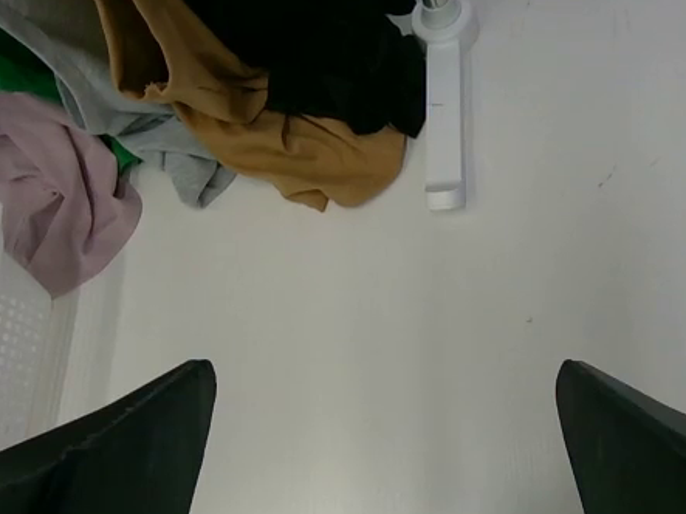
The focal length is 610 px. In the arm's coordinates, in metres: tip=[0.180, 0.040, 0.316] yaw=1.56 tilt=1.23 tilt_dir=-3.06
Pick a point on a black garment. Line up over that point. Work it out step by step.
Black garment: at (299, 2)
Spot straight below the gripper: (503, 463)
Error right in the picture ≈ -0.128 m
Error up in the picture ≈ 0.354 m
Picture right, in the arm's axes = (cos(yaw), sin(yaw)) = (cos(1.56), sin(1.56)) = (0.011, 1.000)
Picture up, in the arm's axes = (-sin(yaw), cos(yaw)) = (-1.000, 0.011)
Move = error right · picture right + error up · picture up = -0.128 · (0.011, 1.000) + 0.354 · (-1.000, 0.011) = (-0.355, -0.124) m
Target = tip + move = (0.180, 0.040) + (-0.355, -0.124) = (-0.175, -0.084) m
Length of the move = √((-0.355)² + (-0.124)²) = 0.376 m
Already lined up (within 0.02 m)? 0.376 ≥ 0.02, so no
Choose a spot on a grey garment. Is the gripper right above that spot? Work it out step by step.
Grey garment: at (45, 10)
Spot straight below the gripper: (503, 463)
Error right in the picture ≈ -0.278 m
Error up in the picture ≈ 0.301 m
Picture right, in the arm's axes = (cos(yaw), sin(yaw)) = (cos(1.56), sin(1.56)) = (0.011, 1.000)
Picture up, in the arm's axes = (-sin(yaw), cos(yaw)) = (-1.000, 0.011)
Move = error right · picture right + error up · picture up = -0.278 · (0.011, 1.000) + 0.301 · (-1.000, 0.011) = (-0.304, -0.275) m
Target = tip + move = (0.180, 0.040) + (-0.304, -0.275) = (-0.124, -0.235) m
Length of the move = √((-0.304)² + (-0.275)²) = 0.410 m
Lined up (within 0.02 m)? 0.410 ≥ 0.02, so no
